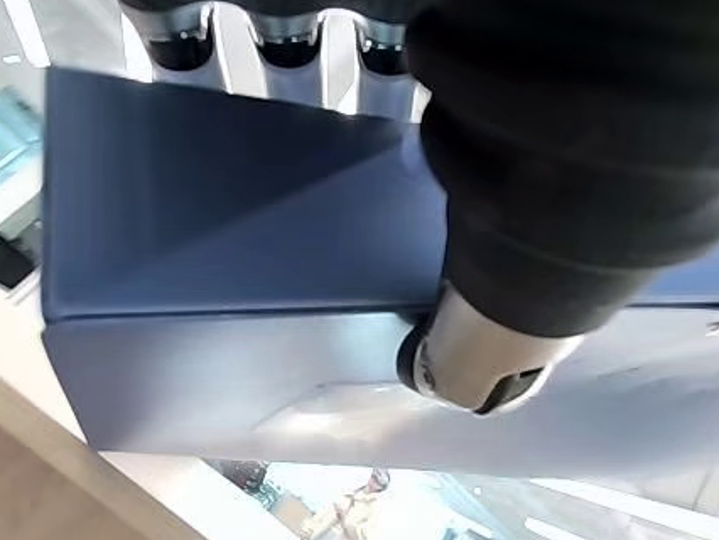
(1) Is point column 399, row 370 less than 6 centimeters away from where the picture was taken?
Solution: nope
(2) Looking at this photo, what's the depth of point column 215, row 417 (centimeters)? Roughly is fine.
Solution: 19
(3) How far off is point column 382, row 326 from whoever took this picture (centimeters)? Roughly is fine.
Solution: 12
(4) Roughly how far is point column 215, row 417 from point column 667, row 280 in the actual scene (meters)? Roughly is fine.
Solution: 0.15
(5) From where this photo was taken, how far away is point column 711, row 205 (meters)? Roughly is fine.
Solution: 0.06
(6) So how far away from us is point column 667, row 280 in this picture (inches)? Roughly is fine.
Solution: 6
